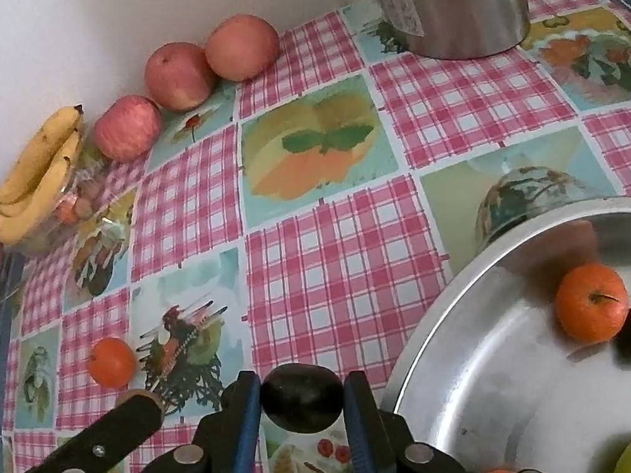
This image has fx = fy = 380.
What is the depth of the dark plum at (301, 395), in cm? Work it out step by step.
Actual span ≈ 2.3 cm
Edge pixels: (301, 363), (301, 434)
Span in pixels = 434 - 363 = 71 px
Depth = focal length · actual span / span in pixels = 380 · 2.3 / 71 = 12.3 cm
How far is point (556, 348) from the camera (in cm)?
15.0
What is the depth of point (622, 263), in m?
0.136
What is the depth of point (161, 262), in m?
0.299
